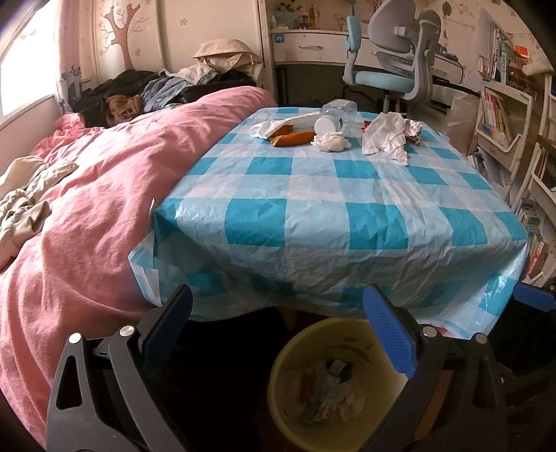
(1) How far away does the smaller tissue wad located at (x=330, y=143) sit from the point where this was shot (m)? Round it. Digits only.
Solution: 0.30
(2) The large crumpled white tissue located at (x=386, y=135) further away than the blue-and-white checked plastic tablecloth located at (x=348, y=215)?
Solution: Yes.
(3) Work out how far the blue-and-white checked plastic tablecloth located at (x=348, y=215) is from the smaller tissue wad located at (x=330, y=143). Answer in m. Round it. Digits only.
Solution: 0.17
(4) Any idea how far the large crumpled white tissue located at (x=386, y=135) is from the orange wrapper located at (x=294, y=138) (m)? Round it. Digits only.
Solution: 0.16
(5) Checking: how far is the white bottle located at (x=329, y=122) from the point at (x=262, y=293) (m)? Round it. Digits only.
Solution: 0.28
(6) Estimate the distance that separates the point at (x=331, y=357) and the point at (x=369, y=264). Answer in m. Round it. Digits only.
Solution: 0.33
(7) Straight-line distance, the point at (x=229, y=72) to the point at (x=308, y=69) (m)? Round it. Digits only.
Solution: 0.79
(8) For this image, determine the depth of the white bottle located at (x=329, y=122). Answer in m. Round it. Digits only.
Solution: 0.31
